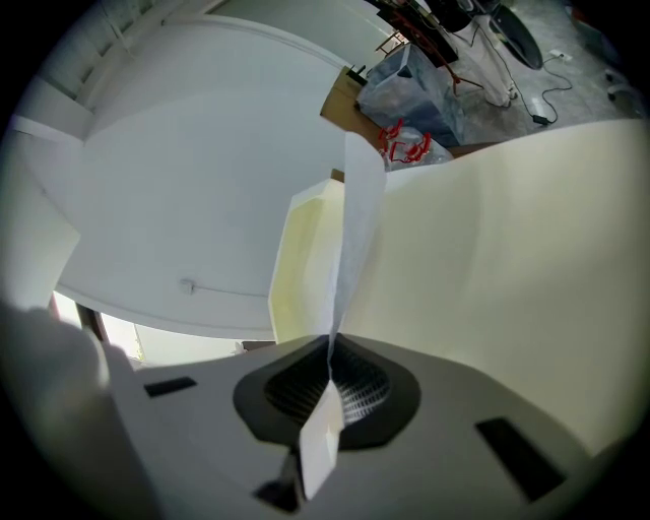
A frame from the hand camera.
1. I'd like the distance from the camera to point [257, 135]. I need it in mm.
About 764 mm.
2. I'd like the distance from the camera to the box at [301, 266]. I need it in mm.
About 385 mm.
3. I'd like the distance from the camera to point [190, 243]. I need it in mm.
About 749 mm.
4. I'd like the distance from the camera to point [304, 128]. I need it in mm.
About 872 mm.
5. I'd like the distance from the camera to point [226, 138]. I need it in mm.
About 690 mm.
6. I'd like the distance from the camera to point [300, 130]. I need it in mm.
About 864 mm.
